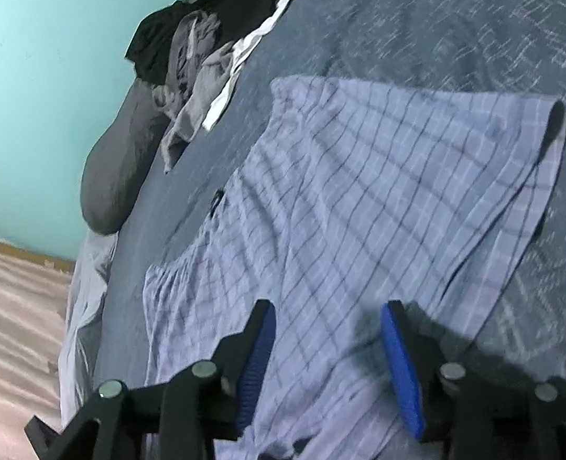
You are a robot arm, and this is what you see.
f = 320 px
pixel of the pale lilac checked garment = (372,203)
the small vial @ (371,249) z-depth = not found
